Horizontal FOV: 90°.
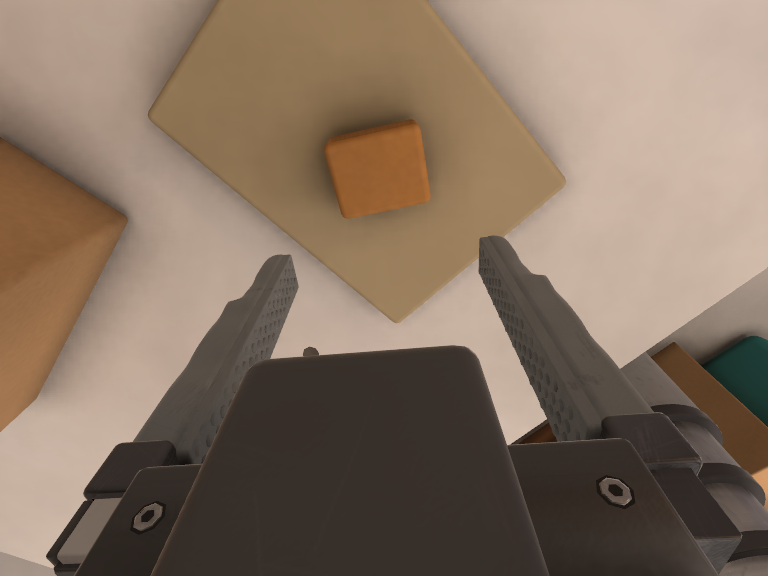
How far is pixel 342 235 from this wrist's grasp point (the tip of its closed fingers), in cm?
10.6

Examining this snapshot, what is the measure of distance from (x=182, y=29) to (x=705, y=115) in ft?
1.104

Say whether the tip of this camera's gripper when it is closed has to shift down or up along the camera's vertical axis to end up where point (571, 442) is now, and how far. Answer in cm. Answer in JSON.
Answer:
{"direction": "down", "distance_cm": 3.6}

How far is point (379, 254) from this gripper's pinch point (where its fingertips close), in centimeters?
10.7

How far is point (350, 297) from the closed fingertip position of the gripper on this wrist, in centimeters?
15.6

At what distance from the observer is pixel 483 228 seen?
0.264 meters

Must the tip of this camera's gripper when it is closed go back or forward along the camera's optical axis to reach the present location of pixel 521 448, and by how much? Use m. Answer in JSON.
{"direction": "back", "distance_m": 0.108}

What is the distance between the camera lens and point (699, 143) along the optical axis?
0.260 meters

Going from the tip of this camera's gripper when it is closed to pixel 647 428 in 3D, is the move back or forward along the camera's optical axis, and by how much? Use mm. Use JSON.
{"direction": "back", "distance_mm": 97}

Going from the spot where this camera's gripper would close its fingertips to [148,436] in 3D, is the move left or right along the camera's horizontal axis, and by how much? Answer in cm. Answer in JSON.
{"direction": "left", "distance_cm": 5.2}

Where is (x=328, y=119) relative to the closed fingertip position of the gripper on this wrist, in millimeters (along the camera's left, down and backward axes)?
(34, -91, -63)

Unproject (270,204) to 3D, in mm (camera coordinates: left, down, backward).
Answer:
(76, -56, -257)

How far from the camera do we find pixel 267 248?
29.9cm

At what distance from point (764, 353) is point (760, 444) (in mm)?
357

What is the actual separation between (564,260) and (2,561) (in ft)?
5.792

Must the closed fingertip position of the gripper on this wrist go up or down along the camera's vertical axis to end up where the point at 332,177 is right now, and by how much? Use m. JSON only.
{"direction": "up", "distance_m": 0.052}

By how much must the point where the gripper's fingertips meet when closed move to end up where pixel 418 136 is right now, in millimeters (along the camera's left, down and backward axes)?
(-18, -71, -40)

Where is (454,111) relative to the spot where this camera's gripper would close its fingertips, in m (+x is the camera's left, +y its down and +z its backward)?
(-0.041, -0.095, -0.060)

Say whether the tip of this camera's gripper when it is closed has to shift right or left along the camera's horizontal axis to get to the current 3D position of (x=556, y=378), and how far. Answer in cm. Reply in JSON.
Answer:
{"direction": "right", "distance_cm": 3.9}

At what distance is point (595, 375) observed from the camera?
0.281ft
